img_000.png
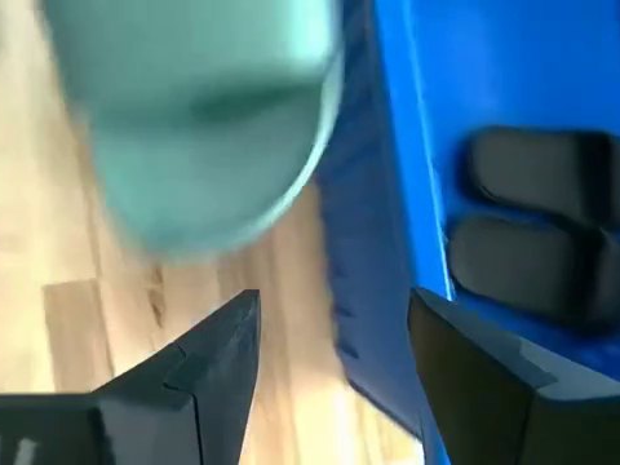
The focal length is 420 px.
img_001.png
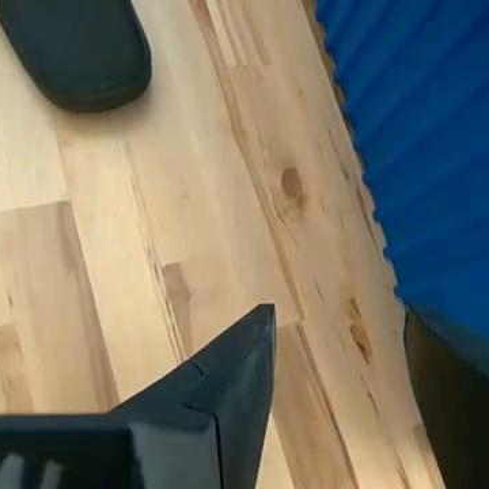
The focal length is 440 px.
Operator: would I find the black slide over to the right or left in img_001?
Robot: Left
